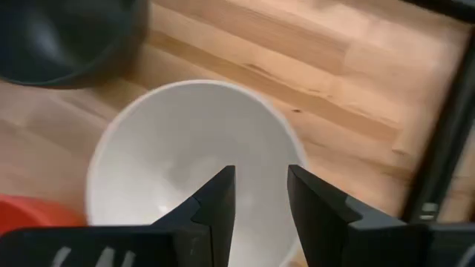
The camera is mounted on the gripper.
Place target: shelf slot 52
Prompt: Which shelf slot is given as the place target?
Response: Slot 52

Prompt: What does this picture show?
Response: A robot's black gripper is over a round white dish on a light wooden surface, with a dark round object, part of something red and a black bar near the edges.

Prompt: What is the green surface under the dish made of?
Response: The surface isn't green; it's light brown and looks like wood.

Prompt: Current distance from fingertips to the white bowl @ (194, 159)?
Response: 13.3cm.

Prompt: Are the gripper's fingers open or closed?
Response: Open

